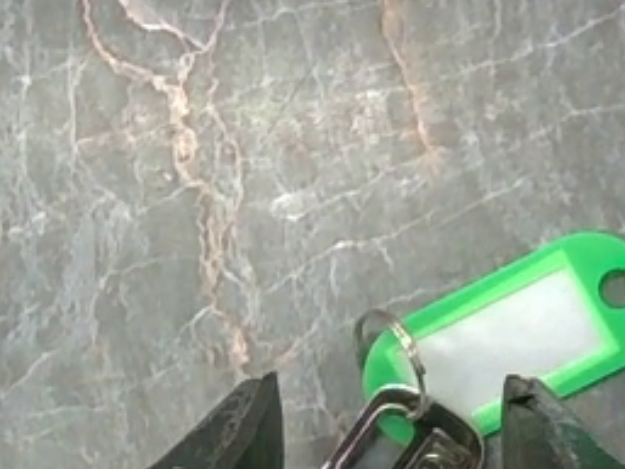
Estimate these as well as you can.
Q1. For the log: distance between the spot at pixel (74, 151) and the spot at pixel (339, 122)? Answer in centimetres.
A1. around 4.6cm

Q2. How far from the camera would you say the spot at pixel (193, 302) is? Answer in centimetres.
A2. around 17.4cm

Q3. the camera and the spot at pixel (74, 151) less than 40cm apart? Reply YES or NO.
A3. YES

Q4. How far from the camera would you say the spot at pixel (531, 156) is? Answer in centimetres.
A4. around 16.6cm

Q5. Estimate how far from the lens the spot at pixel (572, 154) is. Answer in centimetres.
A5. around 16.5cm

Q6. Along the viewing direction, how far away is the spot at pixel (339, 122)? Answer in centimetres.
A6. around 17.4cm

Q7. Quick one: depth of the spot at pixel (108, 445)? Answer in centimetres.
A7. around 17.3cm

Q8. distance camera the spot at pixel (30, 10)
Answer in centimetres.
A8. around 18.9cm

